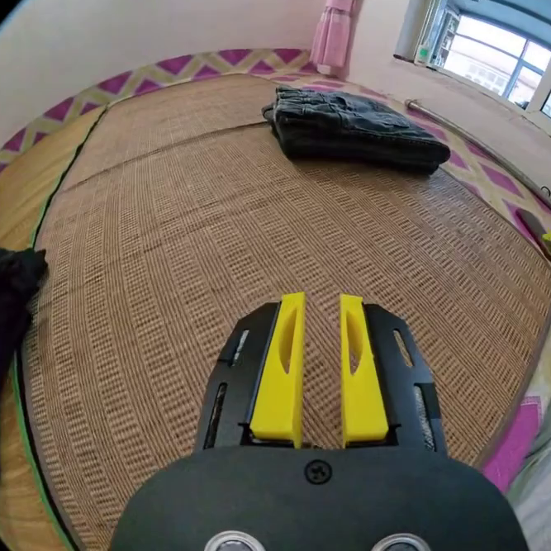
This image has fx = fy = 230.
> For the surface at (141, 173) and the brown woven straw mat seen at (257, 237), whose distance to the camera is larger?
the surface at (141, 173)
> For this image, determine the depth of the black denim jeans seen at (356, 127).
~411mm
> Which is the more faraway one, the surface at (306, 249) or the surface at (518, 205)?
the surface at (518, 205)
> Which sits closer to the camera, the surface at (464, 436) or the surface at (465, 186), in this frame?
the surface at (464, 436)
> depth from camera for the surface at (315, 172)
~446mm
